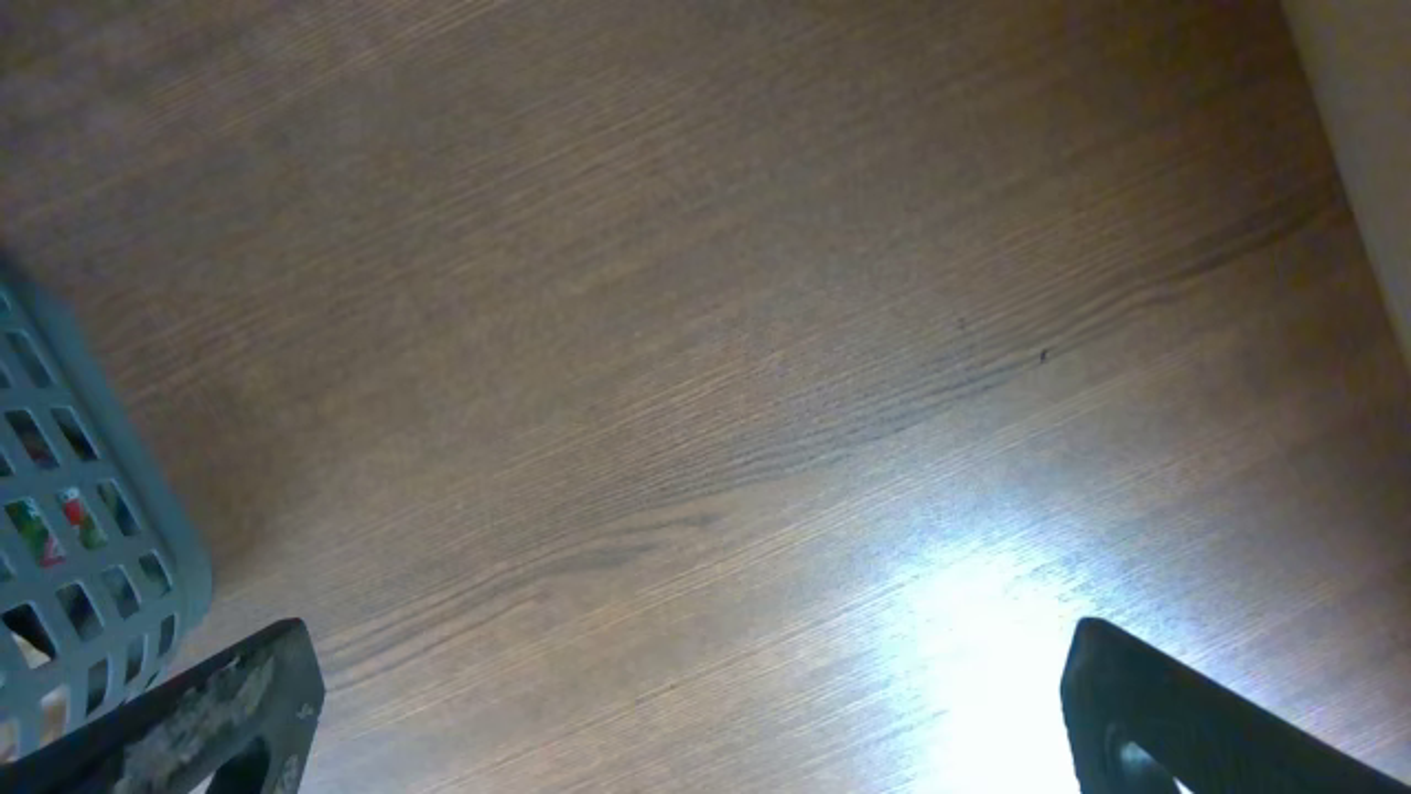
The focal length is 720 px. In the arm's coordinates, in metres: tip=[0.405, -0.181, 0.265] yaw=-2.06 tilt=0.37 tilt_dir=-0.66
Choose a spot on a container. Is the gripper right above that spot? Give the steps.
Container: at (67, 519)
Where the gripper would land: (666, 428)
Error right in the image ≈ -0.236 m
Error up in the image ≈ -0.027 m
Image right, in the arm's axes = (cos(yaw), sin(yaw)) = (cos(-2.06), sin(-2.06)) = (-0.470, -0.883)
Image up, in the arm's axes = (-sin(yaw), cos(yaw)) = (0.883, -0.470)
Move = error right * image right + error up * image up = -0.236 * (-0.470, -0.883) + (-0.027) * (0.883, -0.470) = (0.087, 0.221) m
New position = tip + move = (0.405, -0.181) + (0.087, 0.221) = (0.492, 0.040) m
Length of the move = sqrt(0.087^2 + 0.221^2) = 0.238 m
Lined up (within 0.02 m)? 0.238 >= 0.02, so no
